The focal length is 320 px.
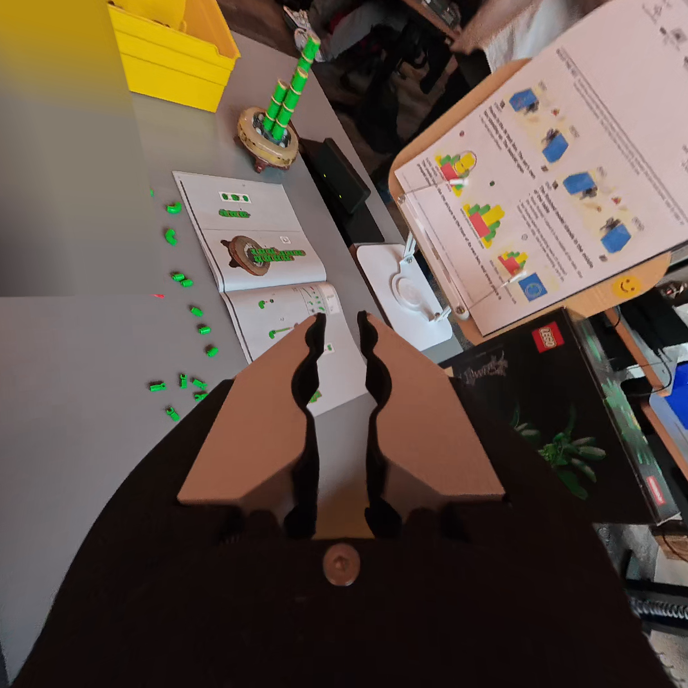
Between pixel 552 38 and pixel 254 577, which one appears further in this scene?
pixel 552 38

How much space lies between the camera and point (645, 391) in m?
1.45

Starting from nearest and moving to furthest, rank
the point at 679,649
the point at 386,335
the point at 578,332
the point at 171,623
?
1. the point at 171,623
2. the point at 386,335
3. the point at 578,332
4. the point at 679,649

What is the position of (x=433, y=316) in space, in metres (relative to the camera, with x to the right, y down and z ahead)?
(0.180, -0.054, 0.628)

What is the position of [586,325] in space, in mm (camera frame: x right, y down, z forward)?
(255, -18, 328)

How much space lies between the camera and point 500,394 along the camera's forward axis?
0.35 m

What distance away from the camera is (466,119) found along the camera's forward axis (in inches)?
17.26

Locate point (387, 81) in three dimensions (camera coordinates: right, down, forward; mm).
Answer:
(302, -1785, 2162)

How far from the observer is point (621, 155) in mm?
355

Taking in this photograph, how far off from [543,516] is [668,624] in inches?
104.19

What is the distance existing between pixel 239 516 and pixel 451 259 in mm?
455

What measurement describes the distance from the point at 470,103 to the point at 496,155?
8.7cm

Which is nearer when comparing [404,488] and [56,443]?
[404,488]

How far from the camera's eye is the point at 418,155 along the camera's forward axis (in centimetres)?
47.1

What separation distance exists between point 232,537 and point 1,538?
305mm

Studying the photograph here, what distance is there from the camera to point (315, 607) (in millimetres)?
45

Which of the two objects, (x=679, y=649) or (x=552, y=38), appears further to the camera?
(x=679, y=649)

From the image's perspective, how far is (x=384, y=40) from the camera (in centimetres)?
226.9

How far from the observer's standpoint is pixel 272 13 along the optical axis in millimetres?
2317

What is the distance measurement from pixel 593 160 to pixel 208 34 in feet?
1.94

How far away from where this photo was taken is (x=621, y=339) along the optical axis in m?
1.29

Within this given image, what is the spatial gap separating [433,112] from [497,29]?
1.316ft

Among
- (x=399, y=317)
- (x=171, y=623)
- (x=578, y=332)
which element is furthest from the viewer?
(x=399, y=317)
